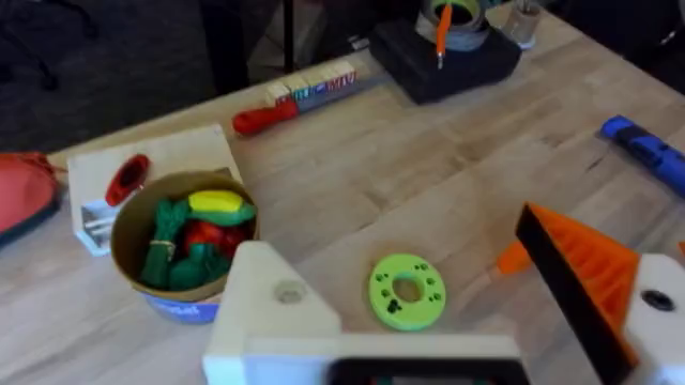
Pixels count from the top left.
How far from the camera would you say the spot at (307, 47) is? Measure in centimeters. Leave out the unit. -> 164.9
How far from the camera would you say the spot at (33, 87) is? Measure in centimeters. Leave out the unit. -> 188.6
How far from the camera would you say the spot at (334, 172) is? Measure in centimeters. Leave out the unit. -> 56.4
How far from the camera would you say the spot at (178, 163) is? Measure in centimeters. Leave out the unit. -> 48.2
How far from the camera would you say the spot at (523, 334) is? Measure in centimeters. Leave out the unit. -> 44.9
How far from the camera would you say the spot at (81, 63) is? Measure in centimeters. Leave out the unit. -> 201.6
